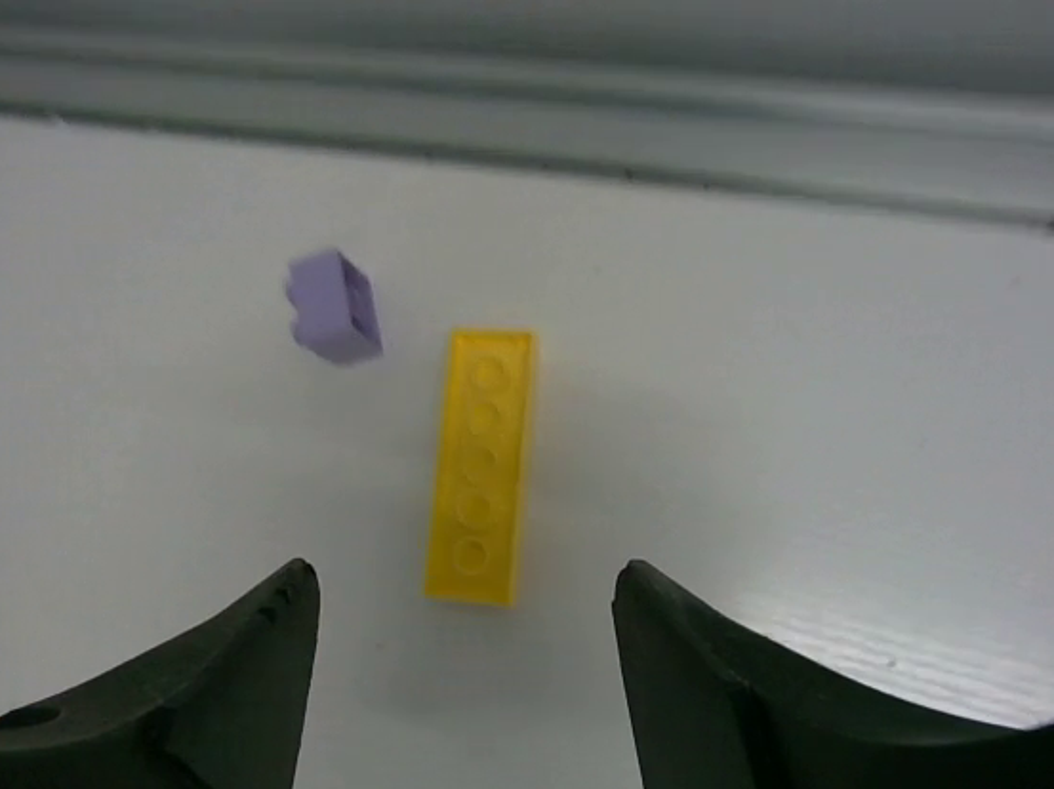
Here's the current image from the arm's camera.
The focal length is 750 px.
**Question:** To be centred horizontally in the shot, must the purple lego at 328,294 move to the right or to the left?
**Answer:** Right

**Question:** Please say whether the long yellow lego at 490,380 appears left or right of the purple lego at 328,294 in the photo.
**Answer:** Right

**Question:** Would the gripper, opening to 0.051 m, be wide enough for the long yellow lego at 490,380? Write 1 for yes and 0 for no.
**Answer:** 1

